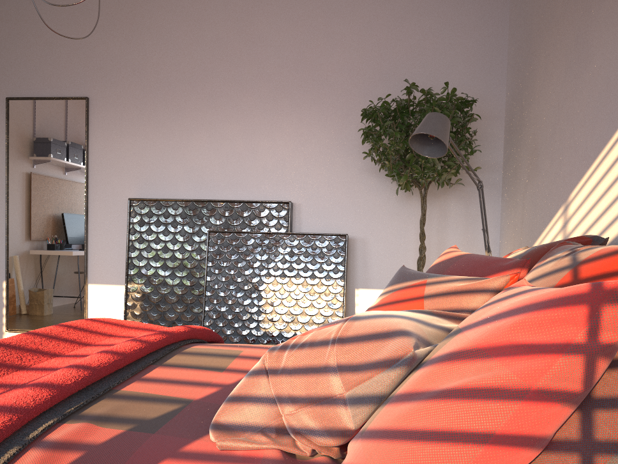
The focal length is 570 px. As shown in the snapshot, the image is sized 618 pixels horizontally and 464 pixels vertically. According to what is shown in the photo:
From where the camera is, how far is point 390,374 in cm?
107

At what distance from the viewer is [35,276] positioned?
4.49 m

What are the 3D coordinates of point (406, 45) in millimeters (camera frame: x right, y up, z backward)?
(701, 1331, -4108)

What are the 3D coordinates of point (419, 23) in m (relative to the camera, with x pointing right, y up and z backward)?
(0.79, 1.48, -4.10)

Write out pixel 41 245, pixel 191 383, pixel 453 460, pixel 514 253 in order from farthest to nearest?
pixel 41 245 > pixel 514 253 > pixel 191 383 > pixel 453 460

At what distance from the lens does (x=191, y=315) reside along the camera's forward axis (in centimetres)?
419

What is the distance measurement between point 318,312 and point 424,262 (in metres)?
0.81

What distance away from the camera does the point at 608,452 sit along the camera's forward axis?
31.0 inches

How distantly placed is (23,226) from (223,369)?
10.9 ft

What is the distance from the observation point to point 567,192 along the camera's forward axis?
8.20 feet

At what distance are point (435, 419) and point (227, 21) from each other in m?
3.97

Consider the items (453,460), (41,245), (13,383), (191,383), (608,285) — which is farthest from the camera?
(41,245)

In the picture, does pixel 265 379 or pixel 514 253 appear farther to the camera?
pixel 514 253

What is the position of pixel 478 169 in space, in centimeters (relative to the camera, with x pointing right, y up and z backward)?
(120, 44, -403)

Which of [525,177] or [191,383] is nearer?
[191,383]

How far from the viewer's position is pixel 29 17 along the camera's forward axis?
4524 mm

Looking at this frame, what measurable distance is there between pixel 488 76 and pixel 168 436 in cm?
352

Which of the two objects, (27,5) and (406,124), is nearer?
(406,124)

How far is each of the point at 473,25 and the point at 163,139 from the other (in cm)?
241

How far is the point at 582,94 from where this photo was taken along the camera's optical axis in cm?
237

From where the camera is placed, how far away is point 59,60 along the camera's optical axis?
449 cm

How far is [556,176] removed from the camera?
2686 millimetres

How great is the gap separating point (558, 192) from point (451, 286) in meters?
1.13
